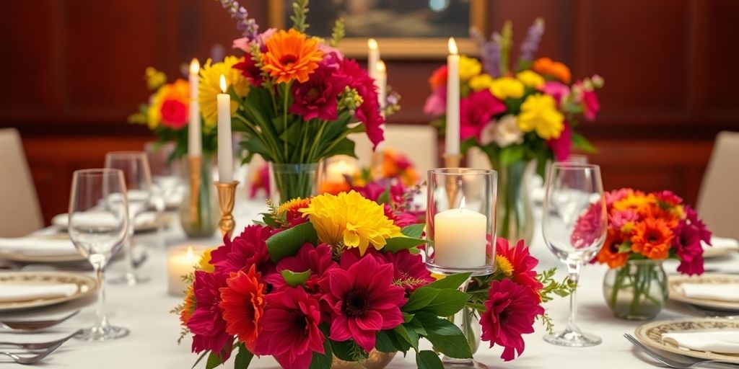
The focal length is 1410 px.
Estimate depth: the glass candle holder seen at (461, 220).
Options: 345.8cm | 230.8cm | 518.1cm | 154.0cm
154.0cm
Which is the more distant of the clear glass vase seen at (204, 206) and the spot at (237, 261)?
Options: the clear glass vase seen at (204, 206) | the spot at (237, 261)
the clear glass vase seen at (204, 206)
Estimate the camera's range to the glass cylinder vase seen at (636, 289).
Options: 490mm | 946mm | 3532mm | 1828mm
1828mm
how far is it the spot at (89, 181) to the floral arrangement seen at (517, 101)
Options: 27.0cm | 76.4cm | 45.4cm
76.4cm
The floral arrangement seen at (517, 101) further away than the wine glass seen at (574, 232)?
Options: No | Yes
Yes
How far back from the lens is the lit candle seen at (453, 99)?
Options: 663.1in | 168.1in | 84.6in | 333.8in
84.6in
